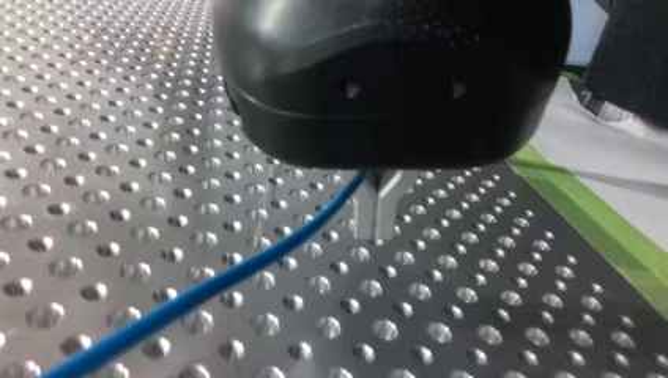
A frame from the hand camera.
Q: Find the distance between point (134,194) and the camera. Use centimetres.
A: Roughly 18.8 centimetres.
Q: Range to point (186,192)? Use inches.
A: I'd say 7.9 inches.
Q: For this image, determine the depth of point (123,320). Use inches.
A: Looks like 5.4 inches.
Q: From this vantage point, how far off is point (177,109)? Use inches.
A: Its depth is about 10.6 inches.
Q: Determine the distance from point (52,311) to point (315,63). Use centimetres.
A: Roughly 10.8 centimetres in a straight line.
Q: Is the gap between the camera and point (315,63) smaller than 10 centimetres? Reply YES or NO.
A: YES
